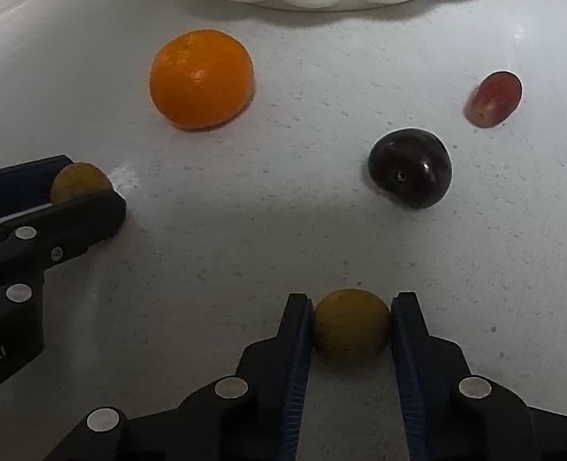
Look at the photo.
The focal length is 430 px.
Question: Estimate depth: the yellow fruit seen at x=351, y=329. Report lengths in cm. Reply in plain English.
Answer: 11.2 cm or so.

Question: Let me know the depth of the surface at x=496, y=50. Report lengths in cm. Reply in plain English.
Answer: The camera is 19.3 cm from the surface at x=496, y=50.

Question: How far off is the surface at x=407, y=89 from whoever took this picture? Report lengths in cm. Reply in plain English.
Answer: 18.2 cm or so.

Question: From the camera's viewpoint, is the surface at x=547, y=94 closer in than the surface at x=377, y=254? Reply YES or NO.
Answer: NO

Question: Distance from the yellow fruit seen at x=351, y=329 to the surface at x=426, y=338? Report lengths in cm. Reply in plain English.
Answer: Roughly 2.2 cm.

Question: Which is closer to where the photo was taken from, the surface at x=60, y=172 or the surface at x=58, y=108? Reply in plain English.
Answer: the surface at x=60, y=172

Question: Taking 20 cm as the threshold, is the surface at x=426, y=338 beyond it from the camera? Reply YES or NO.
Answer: NO

